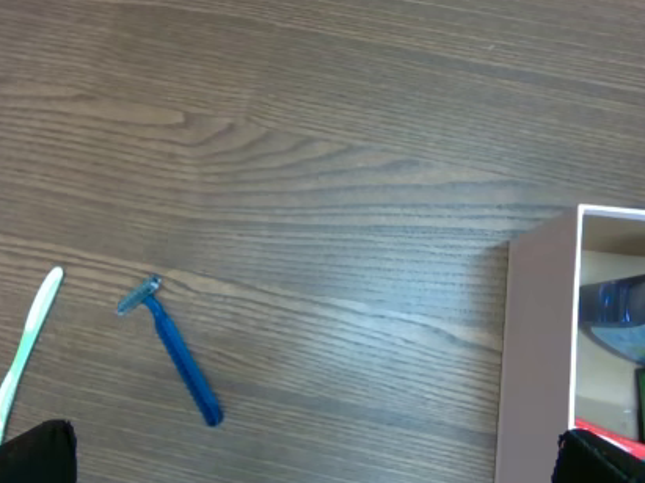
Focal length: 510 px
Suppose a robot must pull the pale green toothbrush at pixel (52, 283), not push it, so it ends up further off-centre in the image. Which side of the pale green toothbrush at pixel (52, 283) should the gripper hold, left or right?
Left
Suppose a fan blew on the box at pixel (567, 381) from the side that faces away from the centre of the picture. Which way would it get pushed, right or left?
Left
